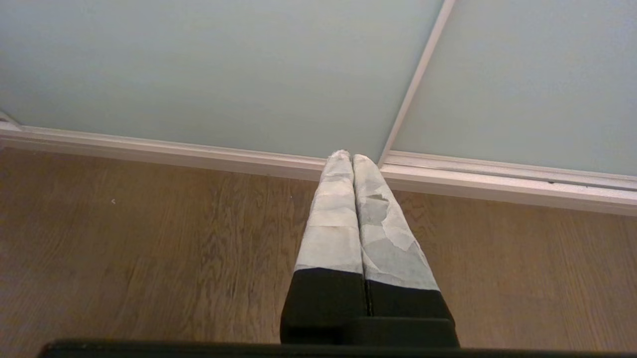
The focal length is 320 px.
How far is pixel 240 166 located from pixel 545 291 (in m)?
0.717

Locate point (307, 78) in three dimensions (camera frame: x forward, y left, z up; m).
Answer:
(0.516, 0.021, 0.164)

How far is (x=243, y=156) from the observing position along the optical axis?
712mm

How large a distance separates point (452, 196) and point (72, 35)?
2.533ft

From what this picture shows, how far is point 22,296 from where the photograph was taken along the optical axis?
62.0 centimetres

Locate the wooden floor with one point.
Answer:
(150,238)

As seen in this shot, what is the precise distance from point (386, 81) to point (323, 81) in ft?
0.337

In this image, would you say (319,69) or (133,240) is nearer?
(319,69)

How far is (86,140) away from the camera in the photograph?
714mm

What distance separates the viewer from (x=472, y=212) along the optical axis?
73.9 cm

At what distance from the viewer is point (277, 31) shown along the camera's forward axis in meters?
0.441

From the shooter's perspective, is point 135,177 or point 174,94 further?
point 135,177

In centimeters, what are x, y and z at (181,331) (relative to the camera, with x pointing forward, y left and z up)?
(60.8, 26.5, -29.1)

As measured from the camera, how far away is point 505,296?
26.12 inches

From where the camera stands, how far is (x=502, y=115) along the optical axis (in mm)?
516

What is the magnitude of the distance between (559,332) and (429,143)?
0.468m

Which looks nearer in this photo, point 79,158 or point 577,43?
point 577,43

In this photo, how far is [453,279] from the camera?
0.672m
